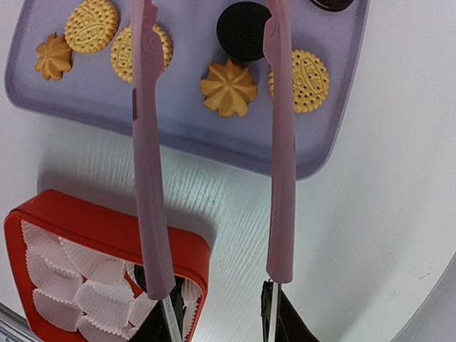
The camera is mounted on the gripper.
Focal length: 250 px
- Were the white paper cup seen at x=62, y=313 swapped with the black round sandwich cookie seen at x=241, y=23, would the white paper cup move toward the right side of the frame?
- yes
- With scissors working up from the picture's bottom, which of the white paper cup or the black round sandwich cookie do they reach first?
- the white paper cup
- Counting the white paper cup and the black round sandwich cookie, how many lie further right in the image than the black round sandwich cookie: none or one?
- none
